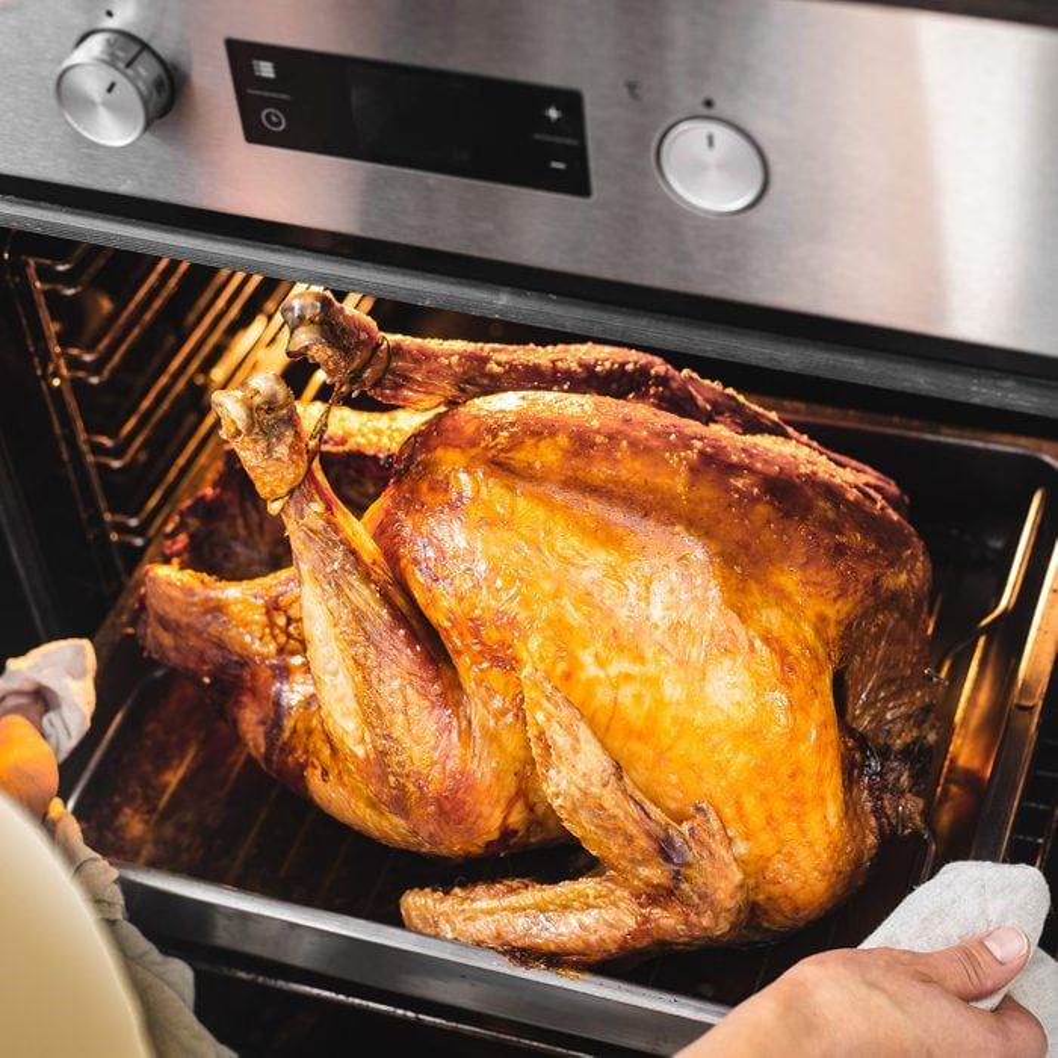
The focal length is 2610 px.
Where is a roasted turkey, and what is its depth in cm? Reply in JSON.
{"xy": [572, 638], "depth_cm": 111.0}
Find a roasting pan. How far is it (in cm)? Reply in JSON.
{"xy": [348, 881], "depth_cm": 124.6}
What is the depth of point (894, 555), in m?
1.15
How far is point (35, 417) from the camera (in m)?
1.25
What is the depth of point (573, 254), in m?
0.98
